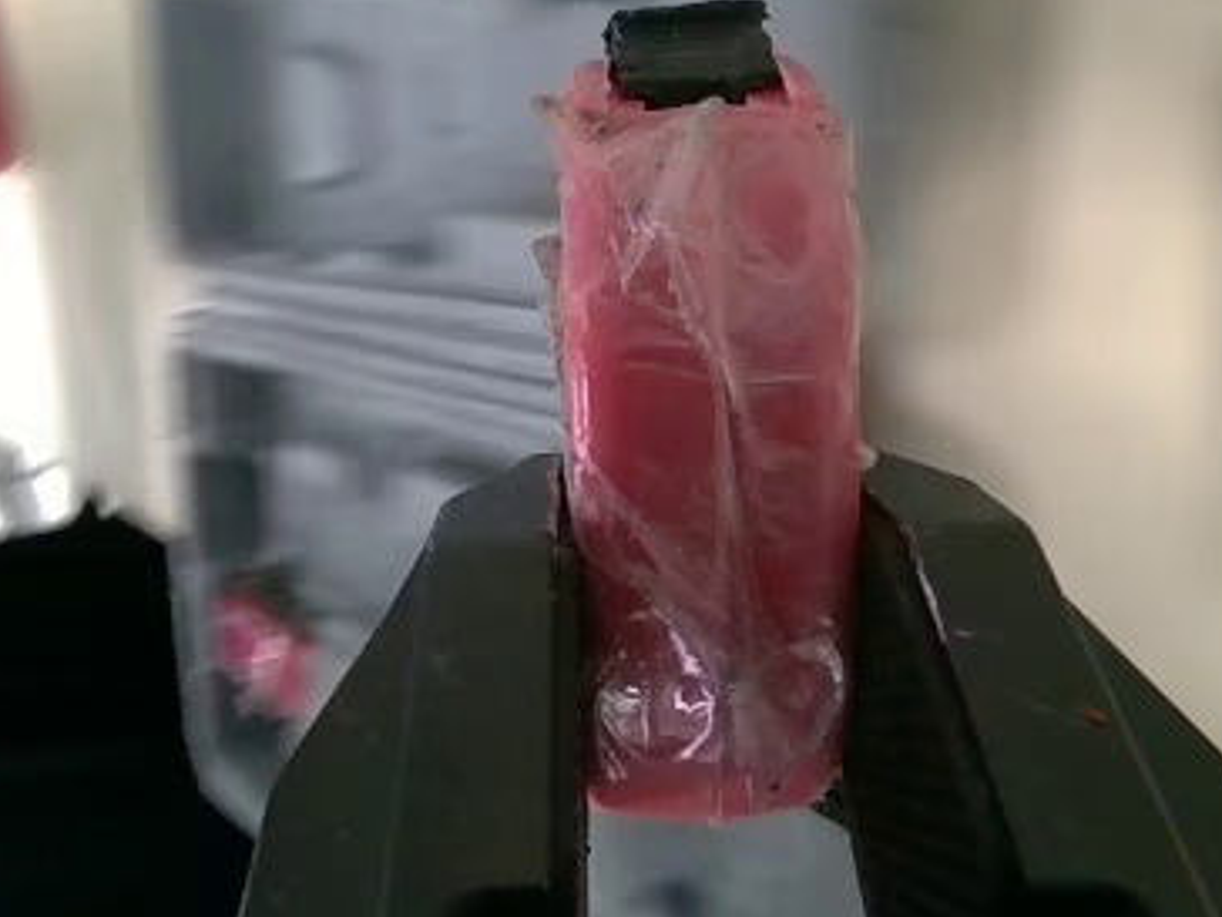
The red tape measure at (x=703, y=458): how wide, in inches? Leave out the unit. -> 0.7
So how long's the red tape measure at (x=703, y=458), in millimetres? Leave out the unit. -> 51
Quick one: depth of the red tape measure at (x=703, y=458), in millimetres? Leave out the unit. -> 77
